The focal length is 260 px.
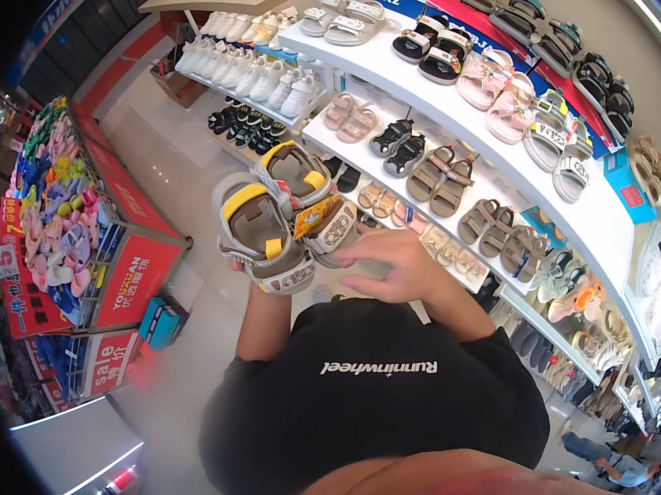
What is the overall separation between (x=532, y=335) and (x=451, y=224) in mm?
1098

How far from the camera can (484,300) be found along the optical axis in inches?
45.33

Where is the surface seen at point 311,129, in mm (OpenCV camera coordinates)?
(-70, -398, 796)

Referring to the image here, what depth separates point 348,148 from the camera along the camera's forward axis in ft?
2.55

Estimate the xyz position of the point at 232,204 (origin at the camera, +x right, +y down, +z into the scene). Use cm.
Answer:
(-9.3, -4.0, 22.5)

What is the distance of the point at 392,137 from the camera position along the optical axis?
2.357ft

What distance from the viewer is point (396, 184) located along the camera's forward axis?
74.6cm

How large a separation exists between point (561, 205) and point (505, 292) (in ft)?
2.22

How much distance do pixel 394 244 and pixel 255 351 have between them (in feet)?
0.96

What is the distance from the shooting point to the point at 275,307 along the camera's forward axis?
1.301 ft

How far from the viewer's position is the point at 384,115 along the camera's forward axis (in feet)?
2.63

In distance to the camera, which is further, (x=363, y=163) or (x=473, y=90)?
(x=363, y=163)

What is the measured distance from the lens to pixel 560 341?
0.82m

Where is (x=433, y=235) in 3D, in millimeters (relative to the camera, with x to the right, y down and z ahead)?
(465, -56, 1084)

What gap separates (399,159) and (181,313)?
1720 mm

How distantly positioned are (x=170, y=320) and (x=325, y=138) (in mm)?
1558

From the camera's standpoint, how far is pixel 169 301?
152.8 centimetres

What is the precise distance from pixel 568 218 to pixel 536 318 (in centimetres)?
83.6

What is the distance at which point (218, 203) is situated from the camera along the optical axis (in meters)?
0.26
